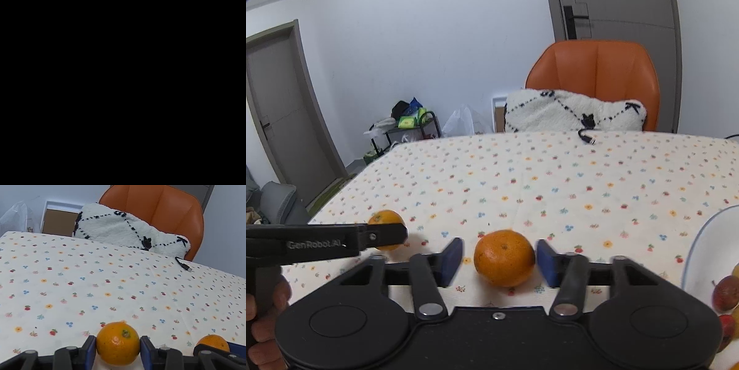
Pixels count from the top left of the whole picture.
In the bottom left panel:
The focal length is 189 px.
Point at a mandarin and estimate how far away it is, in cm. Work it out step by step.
Pixel: (117, 344)
Edges: (117, 321), (117, 366)
Span in the image = 366 − 321 = 45 px
Physical span ≈ 3.6 cm
Distance = focal length × physical span ÷ span in the image = 189 × 3.6 ÷ 45 = 15.1 cm
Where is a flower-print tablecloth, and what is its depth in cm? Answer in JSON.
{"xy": [45, 278], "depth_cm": 24.8}
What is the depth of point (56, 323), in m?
0.195
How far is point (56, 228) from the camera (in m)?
1.409
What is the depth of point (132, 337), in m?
0.144
